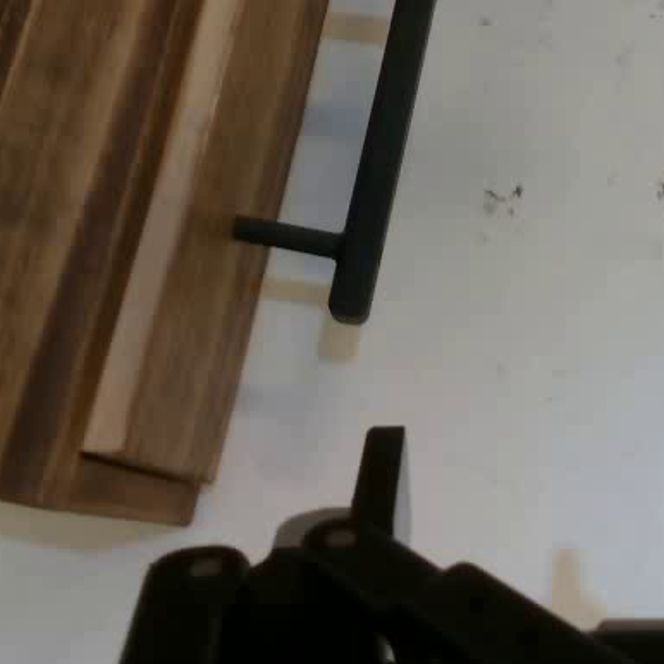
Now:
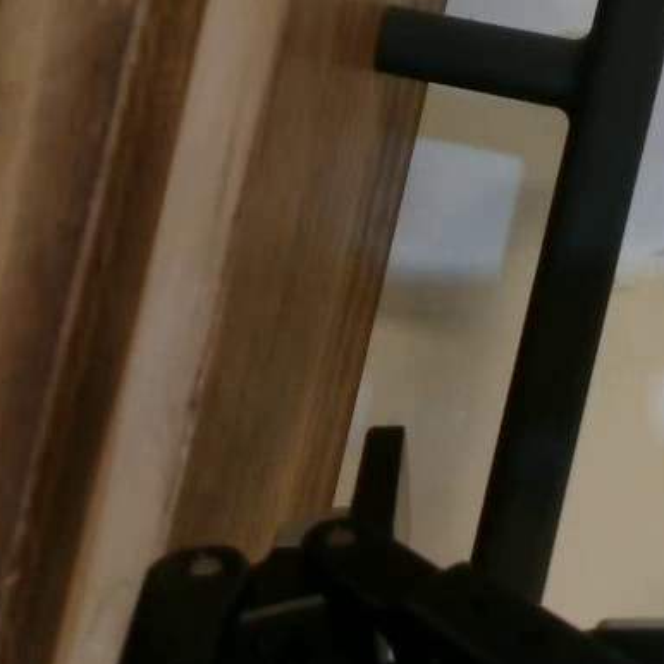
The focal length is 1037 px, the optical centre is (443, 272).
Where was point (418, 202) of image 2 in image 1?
[324, 72]
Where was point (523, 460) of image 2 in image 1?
[382, 120]
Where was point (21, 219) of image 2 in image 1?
out of view
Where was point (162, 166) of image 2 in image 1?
out of view
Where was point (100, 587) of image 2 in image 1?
[192, 99]
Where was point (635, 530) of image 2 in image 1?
[450, 237]
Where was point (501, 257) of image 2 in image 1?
[372, 99]
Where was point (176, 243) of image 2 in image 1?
out of view
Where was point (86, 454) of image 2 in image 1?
[190, 35]
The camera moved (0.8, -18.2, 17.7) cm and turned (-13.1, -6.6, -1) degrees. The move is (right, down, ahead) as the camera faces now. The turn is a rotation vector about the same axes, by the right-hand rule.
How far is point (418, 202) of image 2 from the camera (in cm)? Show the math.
In image 1: (324, 72)
Lens distortion: small
Without the rotation = (324, 72) rotated by (13.1, 6.6, 1) degrees = (446, -189)
Parallax in y = -189 - 202 = -391 px
Pixels from centre = -189 - 272 = -461 px
Depth = (focal length · move down - pixels from centre · move ahead) / parallax = (1037 · (-18.2) - (-461) · 17.7) / (-391) = (-18873.4 - (-8159.7)) / (-391) = -10713.7 / (-391) = 27.4 cm
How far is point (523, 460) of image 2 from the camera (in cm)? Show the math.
In image 1: (382, 120)
Lens distortion: small
Without the rotation = (382, 120) rotated by (13.1, 6.6, 1) degrees = (507, -136)
Parallax in y = -136 - 460 = -596 px
Pixels from centre = -136 - 272 = -408 px
Depth = (focal length · move down - pixels from centre · move ahead) / parallax = (1037 · (-18.2) - (-408) · 17.7) / (-596) = (-18873.4 - (-7221.6)) / (-596) = -11651.8 / (-596) = 19.5 cm
